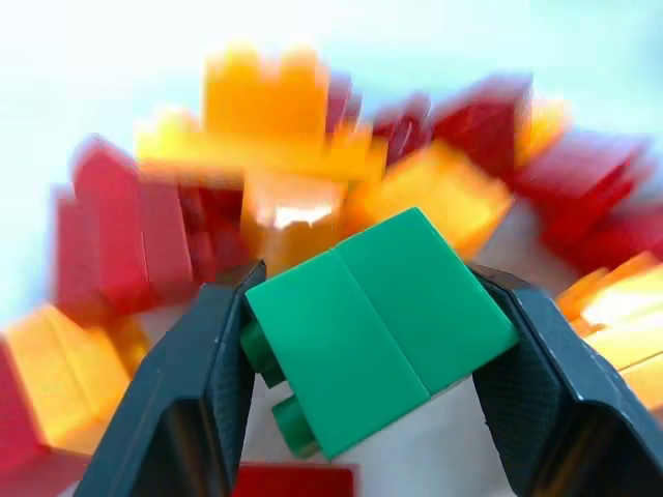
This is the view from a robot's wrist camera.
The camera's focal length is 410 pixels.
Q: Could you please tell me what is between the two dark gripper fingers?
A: A green toy block is between the two dark gripper fingers.
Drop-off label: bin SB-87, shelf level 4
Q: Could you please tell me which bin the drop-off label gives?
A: The drop-off label gives bin SB-87.
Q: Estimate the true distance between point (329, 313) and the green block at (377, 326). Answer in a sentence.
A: The real-world distance between point (329, 313) and the green block at (377, 326) is approximately 0.009 meters.
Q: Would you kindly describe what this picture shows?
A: The picture shows a close-up of two dark gripper fingers grasping a green block with round studs, with blurry red and yellow-orange blocks scattered on a pale surface behind it.
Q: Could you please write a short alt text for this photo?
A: A gripper holds a green toy block above a pile of red and yellow-orange blocks.
